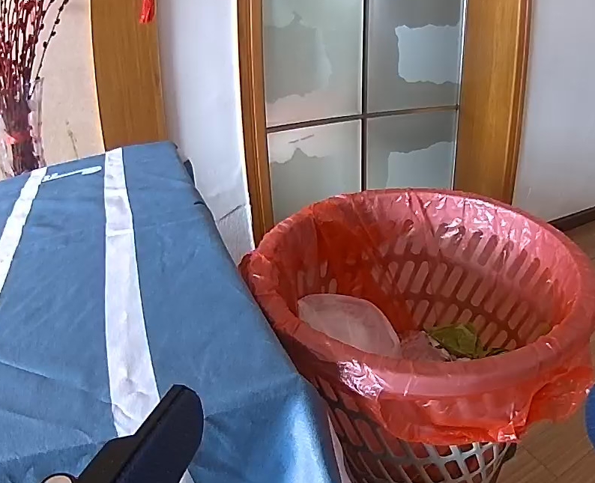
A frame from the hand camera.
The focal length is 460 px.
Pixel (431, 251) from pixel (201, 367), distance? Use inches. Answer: Looks like 12.4in.
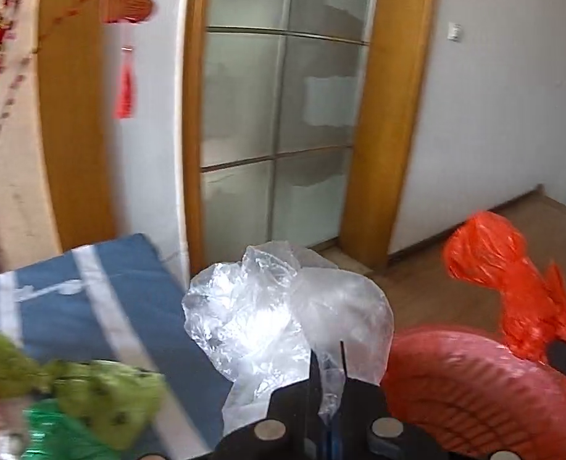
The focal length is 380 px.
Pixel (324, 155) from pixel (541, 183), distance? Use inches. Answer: Looks like 112.3in.
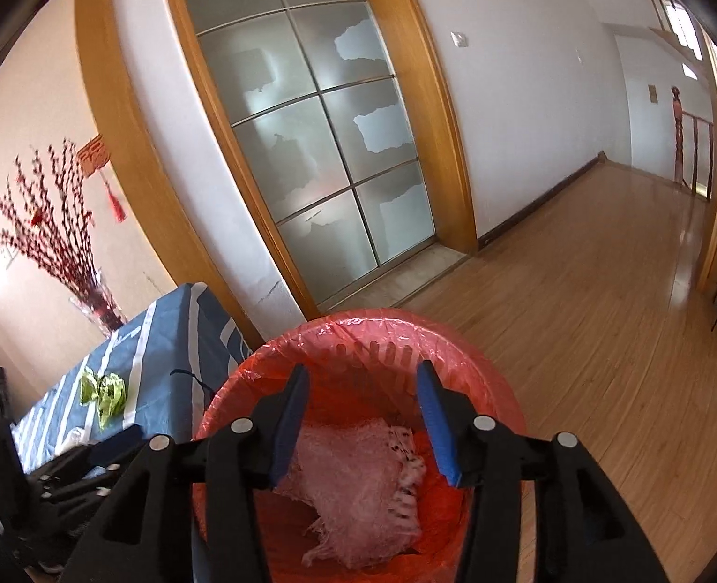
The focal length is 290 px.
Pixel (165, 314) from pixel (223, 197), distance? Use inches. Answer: Looks like 21.4in.
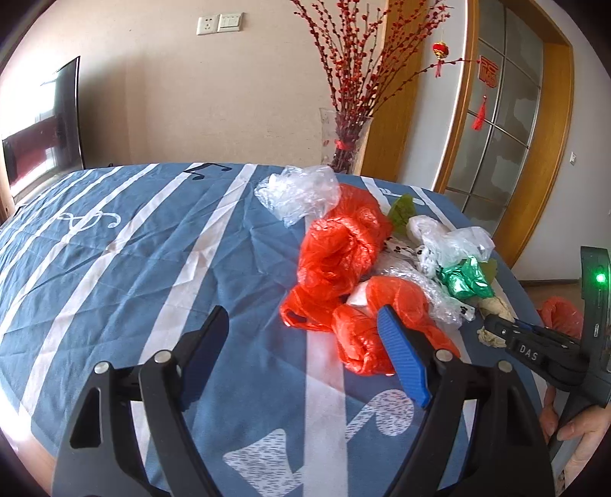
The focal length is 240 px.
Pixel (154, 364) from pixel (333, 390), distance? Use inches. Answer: Looks like 5.0in.
